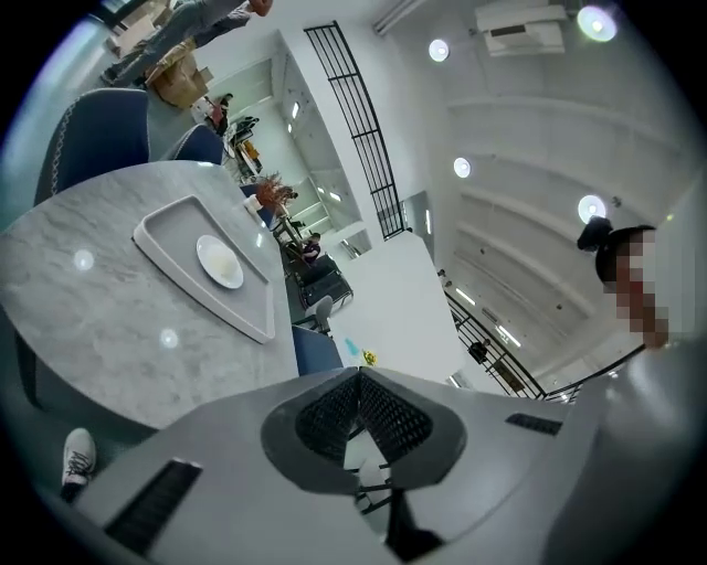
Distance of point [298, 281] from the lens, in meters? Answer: Maybe 3.704 m.
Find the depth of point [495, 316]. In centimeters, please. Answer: Maybe 494.9 cm.
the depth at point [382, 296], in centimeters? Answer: The depth is 353.0 cm.
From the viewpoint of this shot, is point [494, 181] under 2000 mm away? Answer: No.
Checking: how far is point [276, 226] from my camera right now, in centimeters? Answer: Close to 290.7 cm.
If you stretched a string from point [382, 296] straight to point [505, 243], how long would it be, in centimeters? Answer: About 393.1 cm, straight-line.
